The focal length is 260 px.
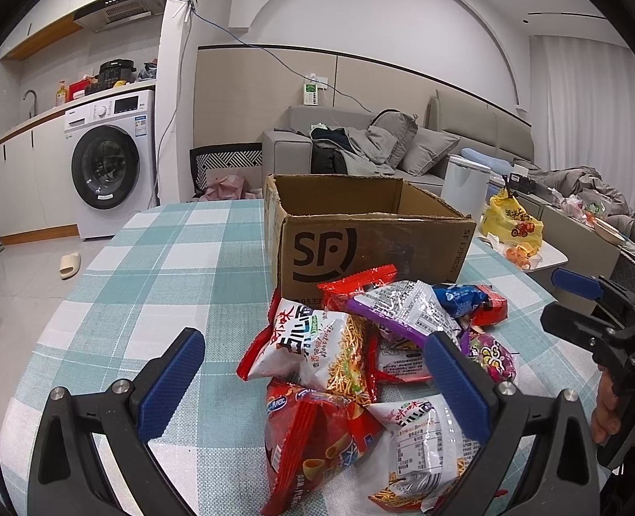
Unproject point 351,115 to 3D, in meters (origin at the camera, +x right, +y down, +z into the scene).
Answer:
(0.317, -1.330, 2.193)

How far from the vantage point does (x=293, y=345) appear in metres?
0.181

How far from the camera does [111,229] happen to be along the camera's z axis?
141.1cm

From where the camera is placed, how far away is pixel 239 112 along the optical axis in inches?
79.93

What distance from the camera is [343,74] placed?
213.6 centimetres

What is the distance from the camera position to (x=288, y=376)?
0.183m

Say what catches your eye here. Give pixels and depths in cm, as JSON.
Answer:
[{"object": "red bag", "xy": [316, 445], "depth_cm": 11.1}, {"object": "checked tablecloth", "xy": [150, 264], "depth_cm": 35.8}, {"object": "white noodle-snack bag", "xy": [316, 350], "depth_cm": 18.2}, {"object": "sofa", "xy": [427, 179], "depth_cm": 192.6}, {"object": "washing machine", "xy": [107, 166], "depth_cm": 126.9}]

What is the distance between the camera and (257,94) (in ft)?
6.561

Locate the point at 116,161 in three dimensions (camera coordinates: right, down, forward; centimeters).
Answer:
(-130.6, -63.2, 126.7)

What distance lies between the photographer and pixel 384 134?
1855mm

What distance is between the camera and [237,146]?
83.02 inches

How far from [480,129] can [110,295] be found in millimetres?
3774

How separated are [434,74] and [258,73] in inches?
78.55

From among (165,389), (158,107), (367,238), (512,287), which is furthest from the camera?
(158,107)

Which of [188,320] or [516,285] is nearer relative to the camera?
[188,320]

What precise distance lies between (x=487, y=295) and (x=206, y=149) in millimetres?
2333

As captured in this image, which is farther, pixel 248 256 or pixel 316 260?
pixel 248 256

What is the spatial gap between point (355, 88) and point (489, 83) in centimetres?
213.1
